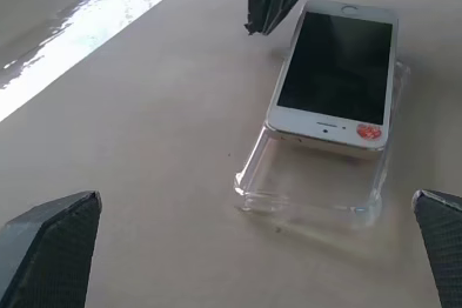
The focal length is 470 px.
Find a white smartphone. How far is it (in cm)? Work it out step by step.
Position in the image: (330, 101)
Edges: (284, 64), (391, 86)
Apparent size = sqrt((391 - 284)**2 + (86 - 64)**2) = 109 px
Real size ~ 5.2 cm
Distance = focal length * real size / apparent size = 470 * 5.2 / 109 = 22.4 cm
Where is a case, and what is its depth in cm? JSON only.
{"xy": [289, 181], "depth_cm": 19.6}
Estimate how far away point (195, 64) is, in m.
0.254
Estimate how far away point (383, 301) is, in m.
0.157
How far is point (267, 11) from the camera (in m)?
0.256
